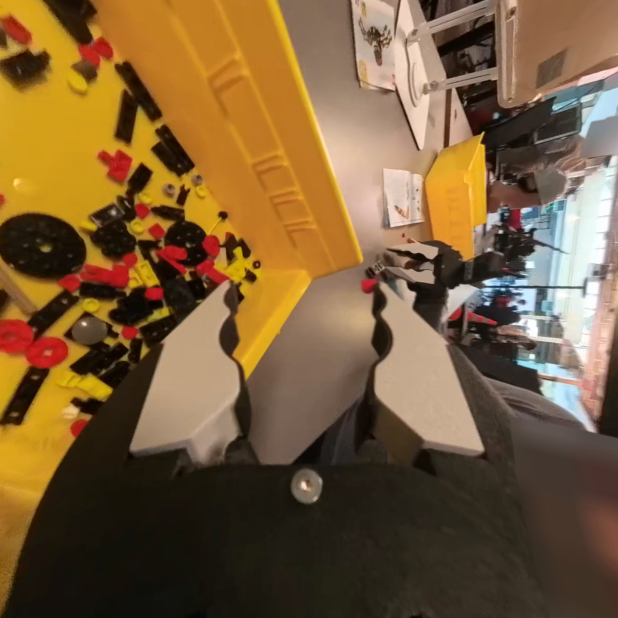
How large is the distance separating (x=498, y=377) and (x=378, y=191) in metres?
1.196

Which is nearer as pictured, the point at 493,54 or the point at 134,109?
the point at 134,109

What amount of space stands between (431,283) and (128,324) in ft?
1.565

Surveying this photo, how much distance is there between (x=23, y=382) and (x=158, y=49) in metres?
0.189

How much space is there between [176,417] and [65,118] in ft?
0.565

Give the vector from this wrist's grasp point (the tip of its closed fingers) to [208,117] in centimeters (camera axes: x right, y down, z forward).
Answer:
(-6.3, -10.3, 0.8)

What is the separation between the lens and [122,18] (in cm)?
13.7

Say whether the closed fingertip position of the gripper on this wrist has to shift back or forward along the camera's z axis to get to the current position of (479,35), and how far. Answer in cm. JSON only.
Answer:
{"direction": "forward", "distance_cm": 222.2}

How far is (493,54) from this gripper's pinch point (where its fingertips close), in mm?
4913

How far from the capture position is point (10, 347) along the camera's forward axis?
0.406ft

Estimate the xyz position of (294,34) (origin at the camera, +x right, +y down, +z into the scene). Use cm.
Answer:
(-1.5, -28.1, 26.6)

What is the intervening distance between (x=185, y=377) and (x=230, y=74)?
6.20 inches

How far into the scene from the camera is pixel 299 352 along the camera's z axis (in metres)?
0.316

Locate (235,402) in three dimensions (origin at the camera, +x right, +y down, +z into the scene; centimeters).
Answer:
(-2.0, 2.5, 7.0)

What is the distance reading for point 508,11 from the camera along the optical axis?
1.217 ft

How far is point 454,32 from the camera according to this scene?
2877 mm

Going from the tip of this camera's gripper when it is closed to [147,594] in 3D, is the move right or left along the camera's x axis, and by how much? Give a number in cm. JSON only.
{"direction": "left", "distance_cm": 2.4}

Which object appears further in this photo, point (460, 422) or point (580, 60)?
point (580, 60)

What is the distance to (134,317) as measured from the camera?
0.163 meters

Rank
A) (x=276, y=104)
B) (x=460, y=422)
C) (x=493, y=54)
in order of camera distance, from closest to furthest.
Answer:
(x=460, y=422)
(x=276, y=104)
(x=493, y=54)

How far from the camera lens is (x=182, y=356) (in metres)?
0.085

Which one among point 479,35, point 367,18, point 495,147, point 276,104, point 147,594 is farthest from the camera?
point 479,35

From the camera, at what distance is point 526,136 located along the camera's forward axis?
7.804 ft

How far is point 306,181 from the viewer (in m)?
0.169

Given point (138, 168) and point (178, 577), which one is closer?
point (178, 577)

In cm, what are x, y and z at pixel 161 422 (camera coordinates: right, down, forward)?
(-3.7, 2.8, 6.5)

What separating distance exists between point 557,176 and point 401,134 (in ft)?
5.751
